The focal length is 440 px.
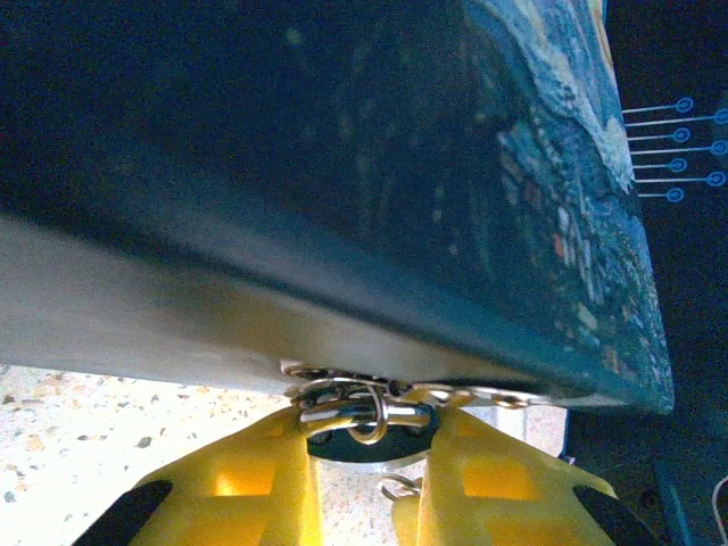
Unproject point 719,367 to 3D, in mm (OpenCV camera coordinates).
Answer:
(424, 114, 522)

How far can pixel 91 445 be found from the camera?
114mm

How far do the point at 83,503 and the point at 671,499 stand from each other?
0.618 ft

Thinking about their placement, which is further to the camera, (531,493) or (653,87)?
(653,87)

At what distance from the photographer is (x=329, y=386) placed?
80mm

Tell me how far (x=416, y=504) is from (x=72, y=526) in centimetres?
9.3

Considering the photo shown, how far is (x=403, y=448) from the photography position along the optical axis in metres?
0.085

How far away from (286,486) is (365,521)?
0.180 meters

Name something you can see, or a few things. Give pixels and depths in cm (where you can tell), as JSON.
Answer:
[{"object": "painted box", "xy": [546, 228]}, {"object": "padlock", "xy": [354, 447], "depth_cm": 8.5}]

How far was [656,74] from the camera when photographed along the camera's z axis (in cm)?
56.2

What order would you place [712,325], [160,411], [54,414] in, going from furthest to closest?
[712,325]
[160,411]
[54,414]

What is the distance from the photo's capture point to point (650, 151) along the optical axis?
1.854 feet

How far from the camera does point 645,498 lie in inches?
6.29

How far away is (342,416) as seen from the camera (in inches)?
3.04

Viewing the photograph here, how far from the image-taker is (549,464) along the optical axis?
0.068 meters

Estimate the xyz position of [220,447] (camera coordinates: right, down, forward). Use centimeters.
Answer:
(-2.4, 2.9, 7.3)

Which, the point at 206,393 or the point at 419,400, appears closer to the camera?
the point at 419,400

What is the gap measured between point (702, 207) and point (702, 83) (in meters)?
0.151
